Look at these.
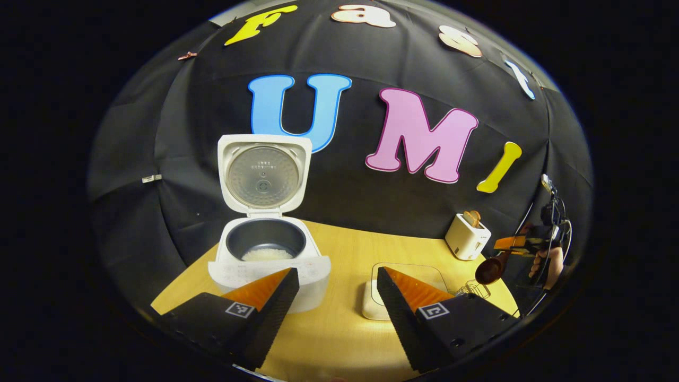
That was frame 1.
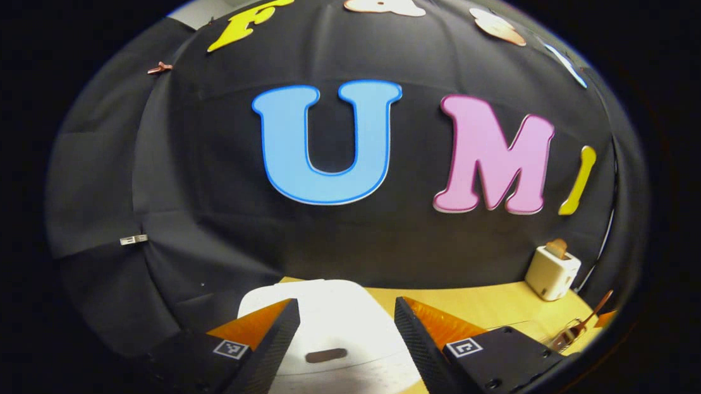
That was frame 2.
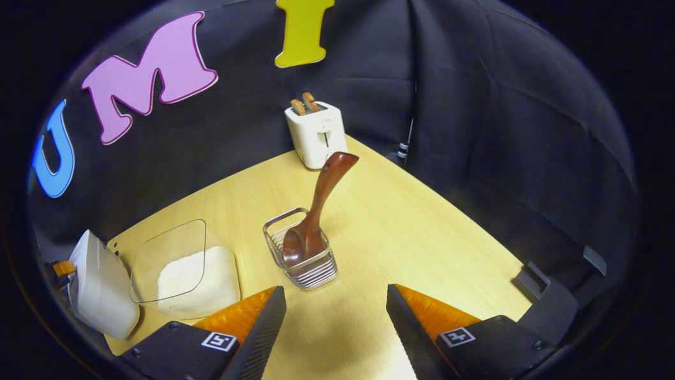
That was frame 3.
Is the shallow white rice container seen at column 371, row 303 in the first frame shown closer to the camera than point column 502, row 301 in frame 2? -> yes
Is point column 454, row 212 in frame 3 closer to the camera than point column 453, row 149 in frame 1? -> yes
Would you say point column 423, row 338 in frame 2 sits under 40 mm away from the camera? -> no
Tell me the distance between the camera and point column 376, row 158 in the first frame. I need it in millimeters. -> 518 mm
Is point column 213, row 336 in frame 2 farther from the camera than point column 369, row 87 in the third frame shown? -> no
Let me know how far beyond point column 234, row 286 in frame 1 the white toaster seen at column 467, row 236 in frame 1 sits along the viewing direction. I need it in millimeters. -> 355 mm
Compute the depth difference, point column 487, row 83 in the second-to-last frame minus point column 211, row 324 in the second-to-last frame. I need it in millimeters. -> -155 mm
